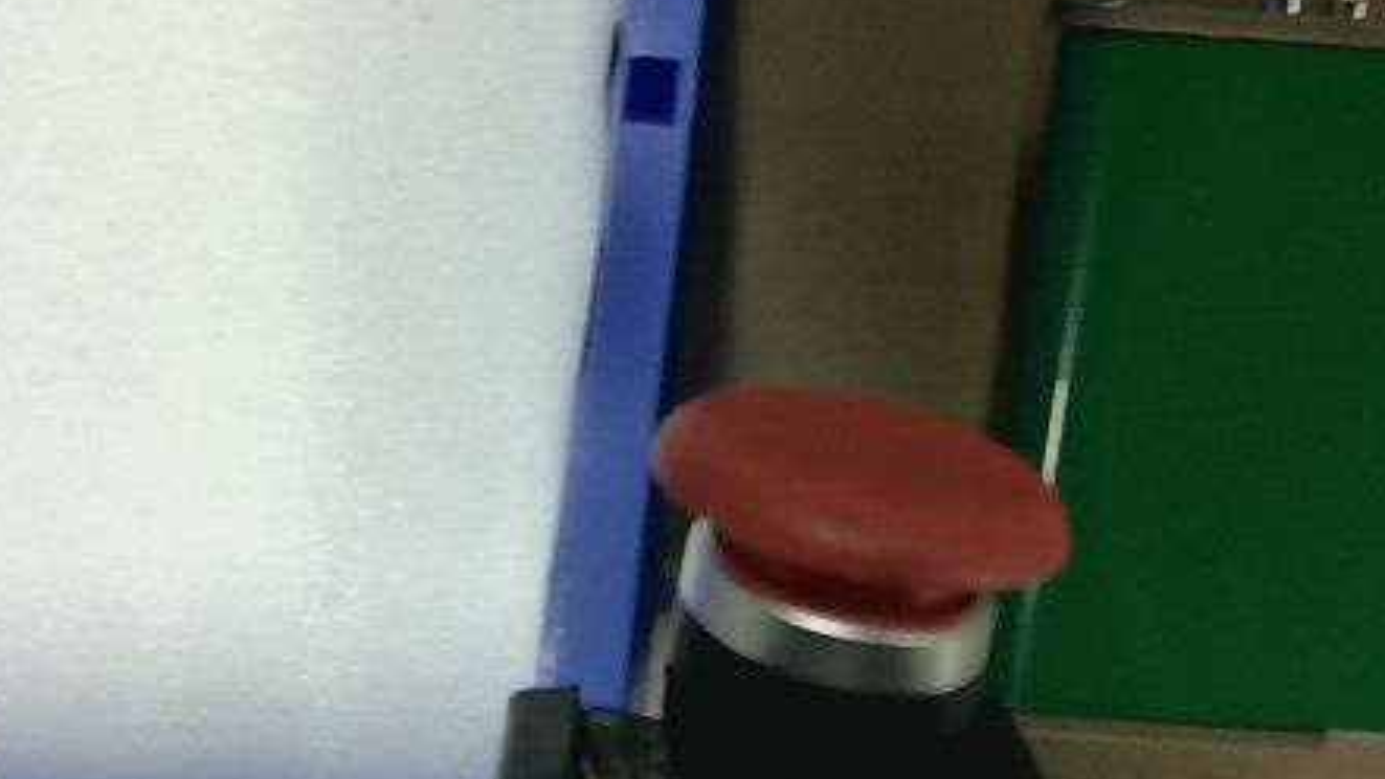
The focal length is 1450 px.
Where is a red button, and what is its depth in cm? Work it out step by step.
Location: (865, 504)
Edges: (656, 467), (1069, 545)
Apparent size = sqrt((1069 - 656)^2 + (545 - 467)^2) = 420 px
Actual size: about 4.3 cm
Depth = focal length * actual size / apparent size = 1450 * 4.3 / 420 = 14.8 cm
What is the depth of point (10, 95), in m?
0.338
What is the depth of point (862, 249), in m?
0.365
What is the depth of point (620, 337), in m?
0.240
